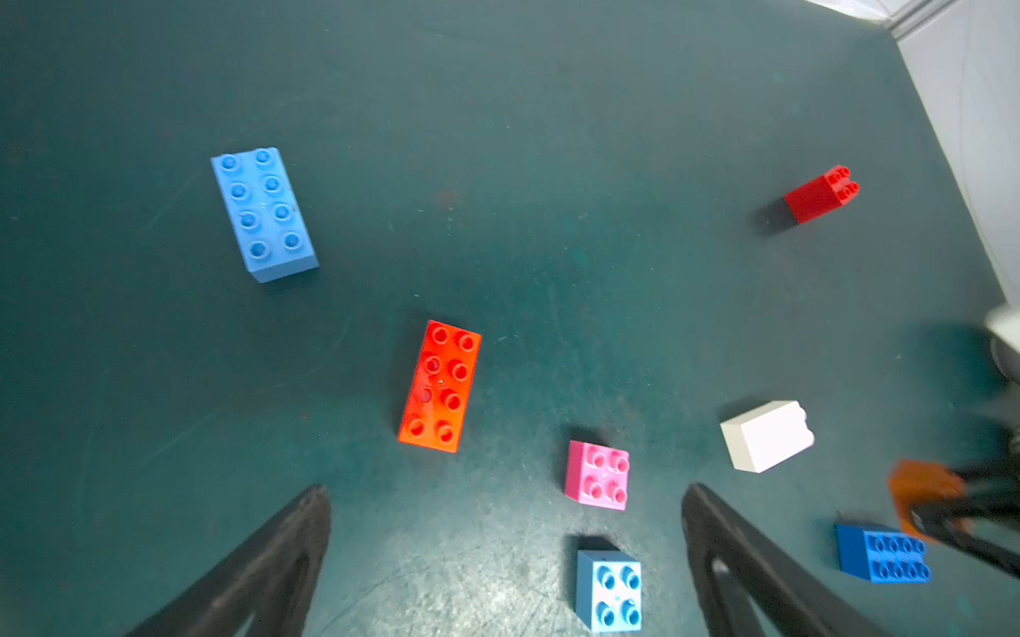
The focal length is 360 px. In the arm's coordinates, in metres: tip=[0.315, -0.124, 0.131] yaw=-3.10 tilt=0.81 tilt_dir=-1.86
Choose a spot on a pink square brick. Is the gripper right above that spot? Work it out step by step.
Pink square brick: pixel (600, 465)
Going straight down, the gripper lands at: (439, 465)
Gap right in the image ≈ 0.090 m
Gap up in the image ≈ -0.002 m
Image right, in the arm's axes = (cos(yaw), sin(yaw)) = (cos(-3.10), sin(-3.10)) = (-0.999, -0.042)
Image up, in the arm's axes = (-sin(yaw), cos(yaw)) = (0.042, -0.999)
Move = gap right × image right + gap up × image up = 0.090 × (-0.999, -0.042) + (-0.002) × (0.042, -0.999) = (-0.090, -0.002) m
Target = tip + move = (0.315, -0.124) + (-0.090, -0.002) = (0.225, -0.126) m
Distance to move = √((-0.090)² + (-0.002)²) = 0.090 m
Lined up (within 0.02 m)? 0.090 ≥ 0.02, so no
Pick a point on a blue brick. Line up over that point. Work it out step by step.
Blue brick: pixel (267, 222)
Going straight down, the gripper lands at: (439, 465)
Gap right in the image ≈ -0.099 m
Gap up in the image ≈ 0.117 m
Image right, in the arm's axes = (cos(yaw), sin(yaw)) = (cos(-3.10), sin(-3.10)) = (-0.999, -0.042)
Image up, in the arm's axes = (-sin(yaw), cos(yaw)) = (0.042, -0.999)
Move = gap right × image right + gap up × image up = -0.099 × (-0.999, -0.042) + 0.117 × (0.042, -0.999) = (0.104, -0.113) m
Target = tip + move = (0.315, -0.124) + (0.104, -0.113) = (0.419, -0.237) m
Distance to move = √(0.104² + (-0.113)²) = 0.154 m
Lined up before the move (within 0.02 m)? 0.154 ≥ 0.02, so no
